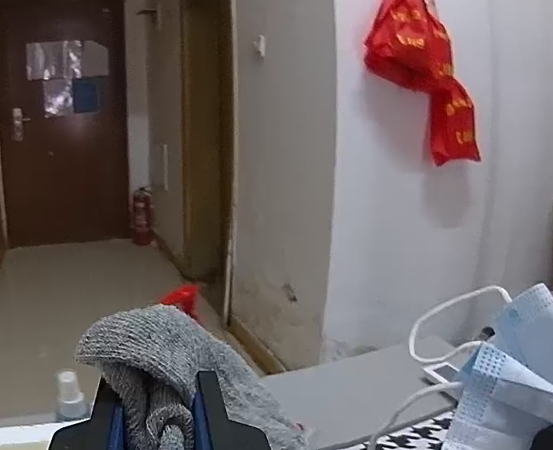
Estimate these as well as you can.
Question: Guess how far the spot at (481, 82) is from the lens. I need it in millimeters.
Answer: 1709 millimeters

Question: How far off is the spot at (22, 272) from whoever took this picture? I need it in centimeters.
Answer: 297.0 centimeters

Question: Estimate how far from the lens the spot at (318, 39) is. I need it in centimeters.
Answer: 149.1 centimeters

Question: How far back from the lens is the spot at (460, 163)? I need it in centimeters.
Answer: 173.4 centimeters

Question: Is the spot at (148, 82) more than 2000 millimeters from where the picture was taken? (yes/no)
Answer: Yes

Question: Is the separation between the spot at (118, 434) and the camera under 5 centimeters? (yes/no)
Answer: No

